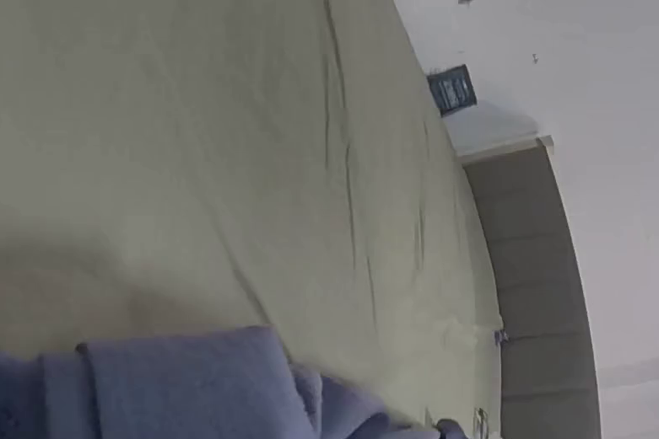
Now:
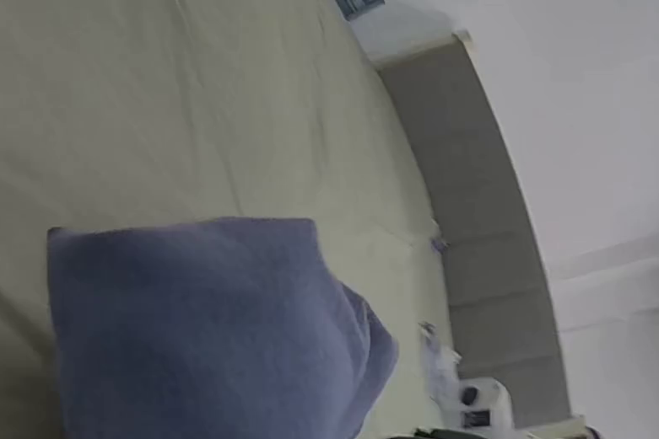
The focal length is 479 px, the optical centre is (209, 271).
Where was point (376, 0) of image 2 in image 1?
[470, 101]
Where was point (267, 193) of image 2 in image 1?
[387, 278]
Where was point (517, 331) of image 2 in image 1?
[563, 427]
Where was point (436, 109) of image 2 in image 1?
[513, 209]
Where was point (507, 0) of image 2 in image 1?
[589, 109]
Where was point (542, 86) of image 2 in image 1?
[615, 193]
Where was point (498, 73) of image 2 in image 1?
[574, 178]
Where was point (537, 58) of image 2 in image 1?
[612, 166]
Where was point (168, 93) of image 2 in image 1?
[340, 196]
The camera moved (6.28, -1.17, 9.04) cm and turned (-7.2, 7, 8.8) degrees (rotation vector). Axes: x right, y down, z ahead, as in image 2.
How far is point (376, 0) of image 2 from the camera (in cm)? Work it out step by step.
In image 1: (470, 101)
Lens distortion: too large to triangulate
Depth ≈ 121.8 cm
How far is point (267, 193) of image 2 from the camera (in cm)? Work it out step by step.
In image 1: (387, 278)
Lens distortion: too large to triangulate
Depth ≈ 33.1 cm
